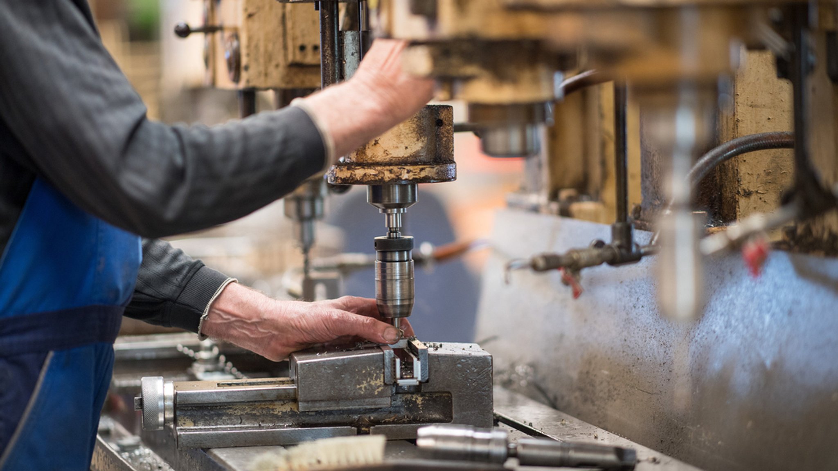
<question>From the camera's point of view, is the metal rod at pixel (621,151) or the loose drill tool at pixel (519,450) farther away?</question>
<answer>metal rod</answer>
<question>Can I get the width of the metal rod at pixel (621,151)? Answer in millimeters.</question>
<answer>14</answer>
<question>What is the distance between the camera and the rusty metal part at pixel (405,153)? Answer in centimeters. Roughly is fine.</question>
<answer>131</answer>
